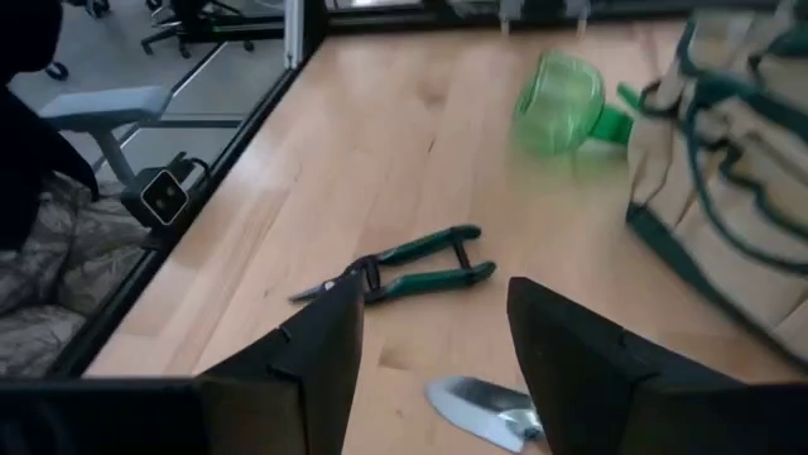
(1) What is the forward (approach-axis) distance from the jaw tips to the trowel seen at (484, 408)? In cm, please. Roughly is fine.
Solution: 10 centimetres.
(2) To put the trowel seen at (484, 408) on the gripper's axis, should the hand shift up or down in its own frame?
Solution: Down.
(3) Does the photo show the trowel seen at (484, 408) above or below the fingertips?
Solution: Below.
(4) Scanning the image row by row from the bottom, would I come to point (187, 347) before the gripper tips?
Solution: Yes.
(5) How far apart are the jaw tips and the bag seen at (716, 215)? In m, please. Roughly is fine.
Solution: 0.23 metres.
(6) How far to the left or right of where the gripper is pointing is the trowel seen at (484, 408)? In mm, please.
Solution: 41 millimetres to the right.
